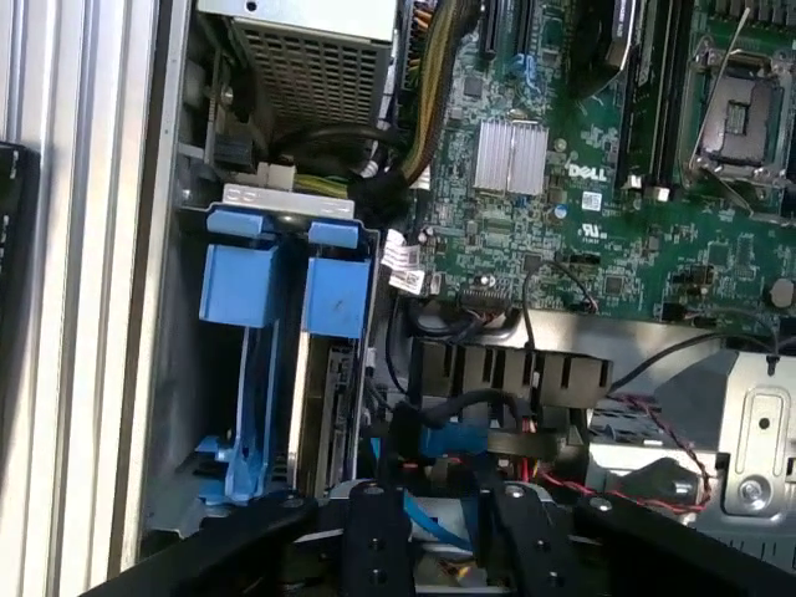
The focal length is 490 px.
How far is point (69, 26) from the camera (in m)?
0.305
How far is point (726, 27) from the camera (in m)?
0.326
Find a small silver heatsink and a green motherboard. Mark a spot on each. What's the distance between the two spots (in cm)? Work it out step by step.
Small silver heatsink: pixel (513, 146), depth: about 30.4 cm
Green motherboard: pixel (656, 260), depth: about 32.9 cm
Difference across the image: about 12.4 cm
Depth difference = 32.9 - 30.4 = 2.5 cm
Distance = sqrt(difference across the image^2 + depth difference^2) = sqrt(12.4^2 + 2.5^2) = 12.6 cm
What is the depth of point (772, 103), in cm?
33.1
